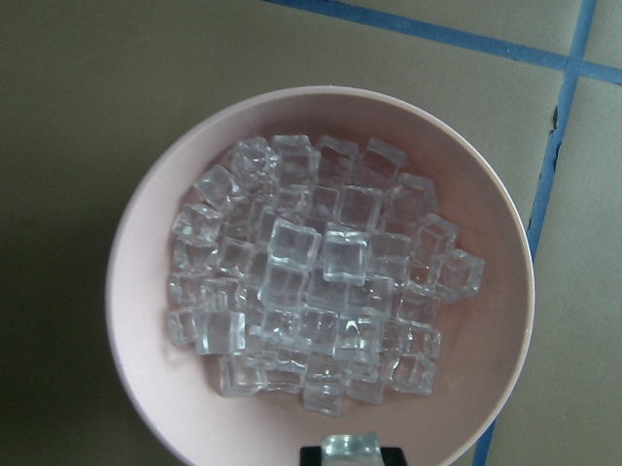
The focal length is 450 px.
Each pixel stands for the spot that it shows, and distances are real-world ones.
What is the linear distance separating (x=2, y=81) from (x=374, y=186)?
9.53 inches

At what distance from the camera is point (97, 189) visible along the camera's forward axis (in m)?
0.293

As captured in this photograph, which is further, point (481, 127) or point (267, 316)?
point (481, 127)

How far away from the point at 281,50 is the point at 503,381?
23.5 centimetres

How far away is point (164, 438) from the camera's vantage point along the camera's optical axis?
0.701 feet

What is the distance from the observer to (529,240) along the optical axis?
31.9cm

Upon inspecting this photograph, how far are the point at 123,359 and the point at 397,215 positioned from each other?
0.528 ft

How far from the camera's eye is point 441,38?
0.298 m

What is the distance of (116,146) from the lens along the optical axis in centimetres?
29.1

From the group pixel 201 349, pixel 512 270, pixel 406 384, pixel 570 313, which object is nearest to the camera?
pixel 512 270

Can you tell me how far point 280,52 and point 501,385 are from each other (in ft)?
0.772

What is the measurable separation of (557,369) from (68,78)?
39.3 cm

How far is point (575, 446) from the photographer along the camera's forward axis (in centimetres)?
33.9

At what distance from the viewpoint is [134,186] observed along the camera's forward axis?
294mm

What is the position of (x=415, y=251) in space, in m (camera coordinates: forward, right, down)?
(0.259, 0.060, 0.012)

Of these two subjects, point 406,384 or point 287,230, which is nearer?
point 287,230

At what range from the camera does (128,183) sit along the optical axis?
0.294 meters

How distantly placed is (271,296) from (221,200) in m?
0.061

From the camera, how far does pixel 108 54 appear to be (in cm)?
28.4

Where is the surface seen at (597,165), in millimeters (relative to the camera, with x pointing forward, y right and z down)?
(316, 201, -47)

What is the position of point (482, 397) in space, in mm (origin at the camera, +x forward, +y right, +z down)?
(233, 88, 86)

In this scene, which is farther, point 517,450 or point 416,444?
point 517,450

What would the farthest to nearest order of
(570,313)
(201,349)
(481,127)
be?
1. (570,313)
2. (481,127)
3. (201,349)
